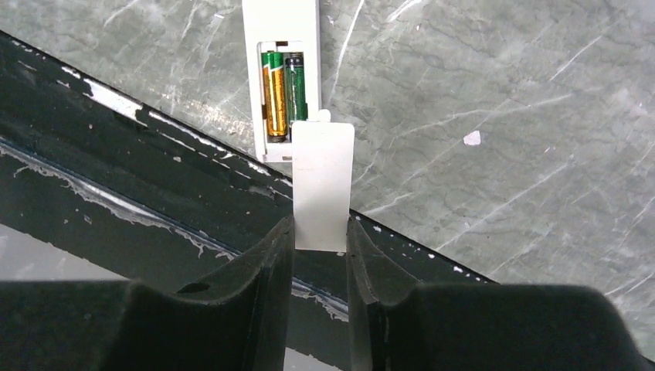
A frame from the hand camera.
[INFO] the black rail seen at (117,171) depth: 20.8 cm
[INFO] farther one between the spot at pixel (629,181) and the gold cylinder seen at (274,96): the spot at pixel (629,181)
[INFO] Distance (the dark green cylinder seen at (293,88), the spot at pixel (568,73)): 14.8 cm
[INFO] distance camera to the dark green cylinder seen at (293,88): 17.0 cm
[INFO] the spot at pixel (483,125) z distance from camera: 19.0 cm
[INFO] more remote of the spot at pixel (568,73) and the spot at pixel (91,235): the spot at pixel (91,235)
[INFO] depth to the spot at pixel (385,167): 20.1 cm
